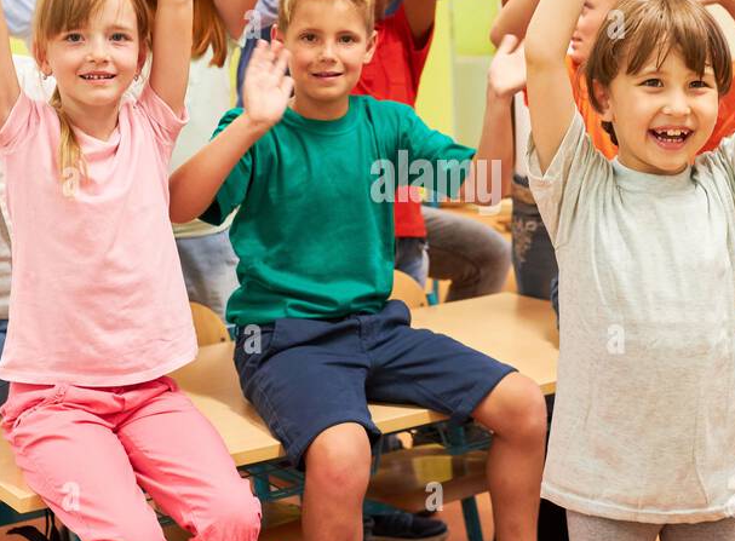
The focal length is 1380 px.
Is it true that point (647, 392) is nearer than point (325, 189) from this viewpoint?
Yes

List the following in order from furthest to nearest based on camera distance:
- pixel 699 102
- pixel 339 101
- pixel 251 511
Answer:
pixel 339 101 → pixel 251 511 → pixel 699 102

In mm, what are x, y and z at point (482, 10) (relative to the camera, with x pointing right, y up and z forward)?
(685, 1550, 8162)

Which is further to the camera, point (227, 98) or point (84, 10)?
point (227, 98)

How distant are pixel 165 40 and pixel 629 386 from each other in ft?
3.07

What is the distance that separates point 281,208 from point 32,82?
46 cm

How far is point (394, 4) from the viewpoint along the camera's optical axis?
9.86 ft

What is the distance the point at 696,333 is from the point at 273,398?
75cm

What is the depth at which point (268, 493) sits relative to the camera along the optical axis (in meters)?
2.27

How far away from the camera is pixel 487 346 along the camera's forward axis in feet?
8.27

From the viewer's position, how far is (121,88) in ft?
6.91

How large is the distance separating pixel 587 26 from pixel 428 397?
2.32 feet

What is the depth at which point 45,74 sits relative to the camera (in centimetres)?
222

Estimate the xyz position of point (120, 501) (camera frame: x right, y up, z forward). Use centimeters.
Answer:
(-34, -32, 192)

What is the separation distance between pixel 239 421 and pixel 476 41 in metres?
6.29

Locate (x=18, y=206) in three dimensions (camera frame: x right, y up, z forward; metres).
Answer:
(-0.52, 0.10, 2.07)

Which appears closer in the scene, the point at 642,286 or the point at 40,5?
the point at 642,286

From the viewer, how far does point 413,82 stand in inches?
120

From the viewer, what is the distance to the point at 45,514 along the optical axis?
2.15m

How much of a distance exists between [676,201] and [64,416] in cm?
92

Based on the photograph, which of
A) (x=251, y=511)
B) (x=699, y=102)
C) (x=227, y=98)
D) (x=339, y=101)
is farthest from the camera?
(x=227, y=98)

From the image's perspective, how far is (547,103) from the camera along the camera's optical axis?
171 cm

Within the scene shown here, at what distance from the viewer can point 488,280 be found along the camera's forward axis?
3533 millimetres
